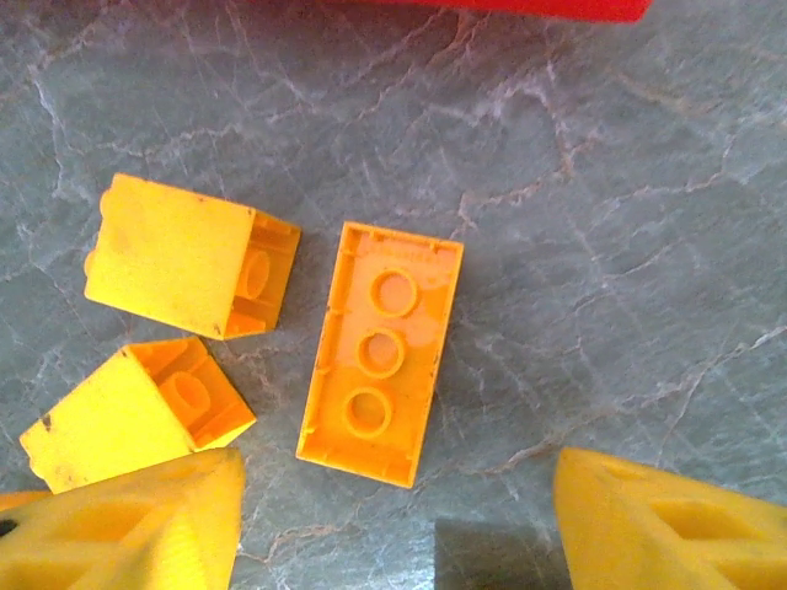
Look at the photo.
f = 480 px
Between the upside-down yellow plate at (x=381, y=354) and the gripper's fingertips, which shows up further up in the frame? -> The upside-down yellow plate at (x=381, y=354)
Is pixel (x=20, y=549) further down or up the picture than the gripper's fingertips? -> Down
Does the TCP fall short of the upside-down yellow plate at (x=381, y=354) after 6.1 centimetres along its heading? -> No
